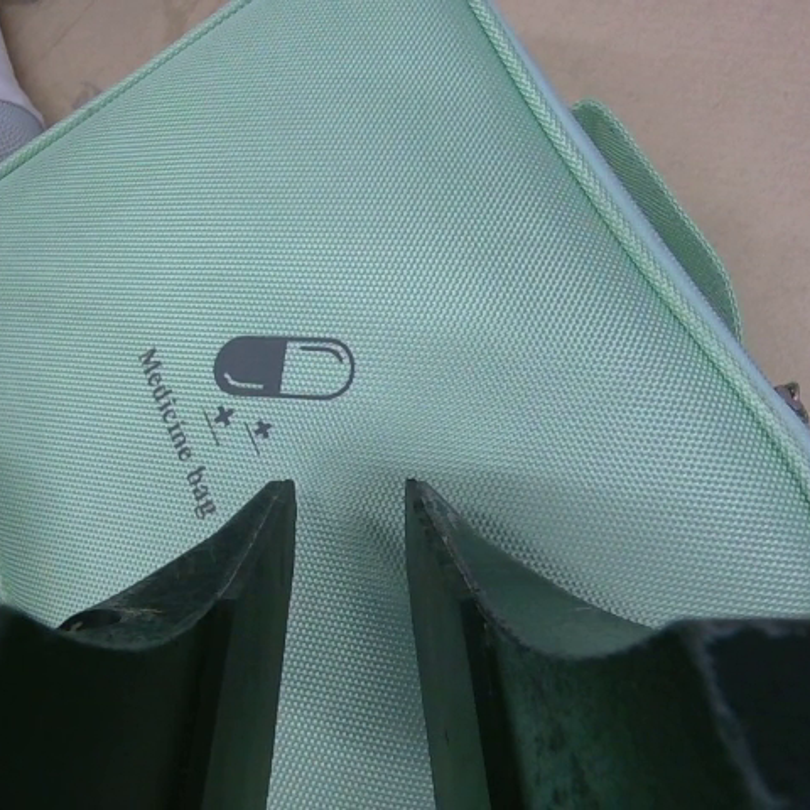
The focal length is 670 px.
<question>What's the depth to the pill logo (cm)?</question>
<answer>18.1</answer>
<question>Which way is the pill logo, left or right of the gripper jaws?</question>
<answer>left</answer>
